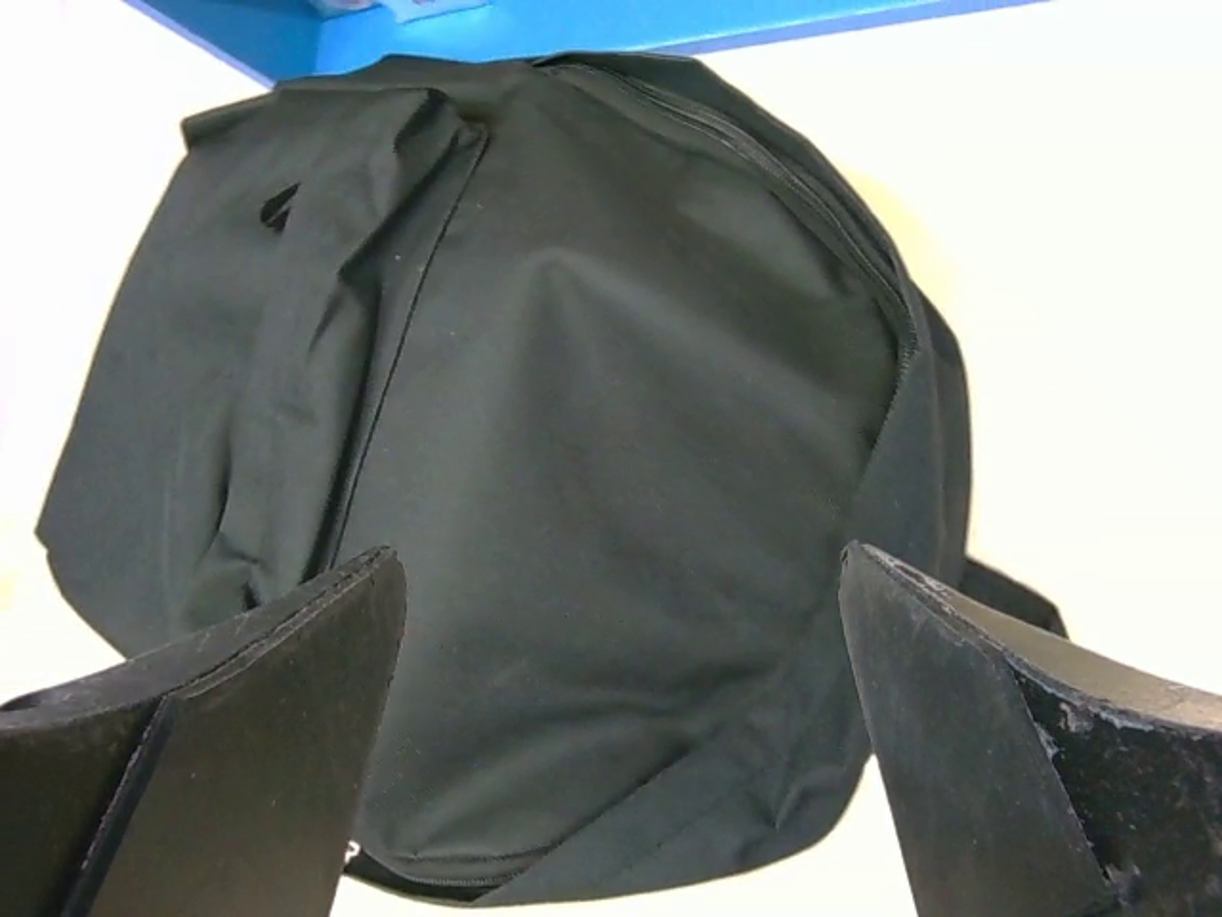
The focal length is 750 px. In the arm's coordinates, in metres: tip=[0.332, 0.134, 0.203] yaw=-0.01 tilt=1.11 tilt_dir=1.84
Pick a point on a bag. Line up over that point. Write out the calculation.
Bag: pixel (554, 329)
Going straight down, the gripper lands at: (777, 572)
Error right in the picture ≈ -0.061 m
Error up in the picture ≈ 0.079 m
Picture right, in the arm's axes = (cos(yaw), sin(yaw)) = (cos(-0.01), sin(-0.01)) = (1.000, -0.010)
Picture up, in the arm's axes = (-sin(yaw), cos(yaw)) = (0.010, 1.000)
Move = error right · picture right + error up · picture up = -0.061 · (1.000, -0.010) + 0.079 · (0.010, 1.000) = (-0.060, 0.080) m
New position = tip + move = (0.332, 0.134) + (-0.060, 0.080) = (0.272, 0.214) m
Distance to move = √((-0.060)² + 0.080²) = 0.100 m
Lined up already (within 0.02 m)? 0.100 ≥ 0.02, so no
